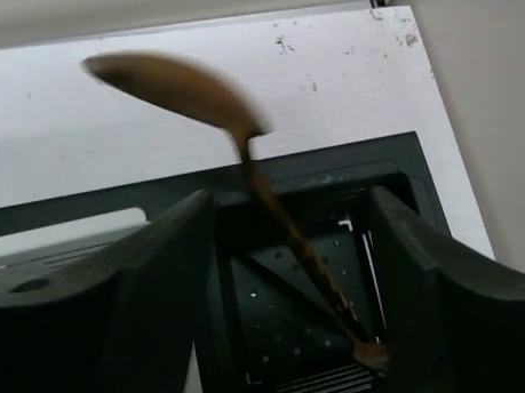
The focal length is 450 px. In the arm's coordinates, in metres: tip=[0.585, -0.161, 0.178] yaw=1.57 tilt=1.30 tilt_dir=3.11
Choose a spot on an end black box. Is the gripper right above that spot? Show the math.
End black box: at (328, 169)
Spot straight below the gripper: (284, 222)
Gap right in the image ≈ 0.016 m
Gap up in the image ≈ 0.017 m
Image right, in the arm's axes = (cos(yaw), sin(yaw)) = (cos(1.57), sin(1.57)) = (0.001, 1.000)
Image up, in the arm's axes = (-sin(yaw), cos(yaw)) = (-1.000, 0.001)
Move = gap right * image right + gap up * image up = 0.016 * (0.001, 1.000) + 0.017 * (-1.000, 0.001) = (-0.017, 0.016) m
Goal = tip + move = (0.585, -0.161) + (-0.017, 0.016) = (0.568, -0.145) m
Distance to move = sqrt((-0.017)^2 + 0.016^2) = 0.023 m
Lined up (within 0.02 m)? 0.023 >= 0.02, so no
